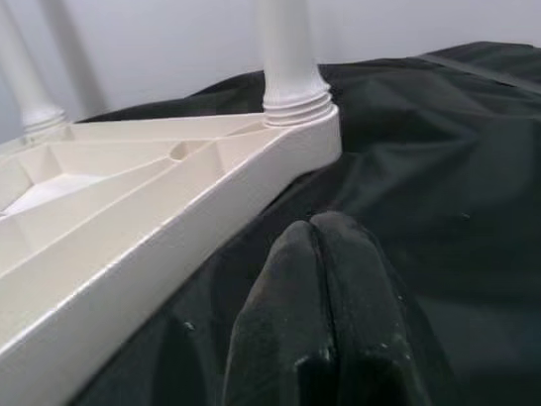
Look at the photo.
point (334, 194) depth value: 236 millimeters
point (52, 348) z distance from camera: 148 millimeters
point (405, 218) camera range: 200 millimeters
